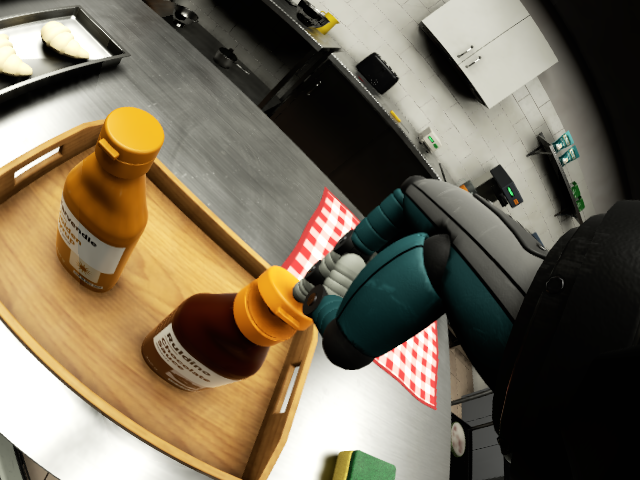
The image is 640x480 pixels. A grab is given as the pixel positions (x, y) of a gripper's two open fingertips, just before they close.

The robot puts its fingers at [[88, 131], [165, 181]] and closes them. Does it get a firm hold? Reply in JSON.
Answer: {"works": true}

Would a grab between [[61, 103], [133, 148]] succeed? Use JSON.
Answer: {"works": false, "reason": "finger_hits_object"}

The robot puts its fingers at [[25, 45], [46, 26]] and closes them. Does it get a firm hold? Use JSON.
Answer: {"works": false, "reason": "slips"}

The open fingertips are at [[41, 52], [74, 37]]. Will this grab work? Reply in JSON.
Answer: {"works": true}

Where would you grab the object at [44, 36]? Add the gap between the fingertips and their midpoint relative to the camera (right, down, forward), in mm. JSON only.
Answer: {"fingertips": [[43, 54], [78, 39]], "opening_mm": 82, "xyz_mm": [-391, -294, 281]}

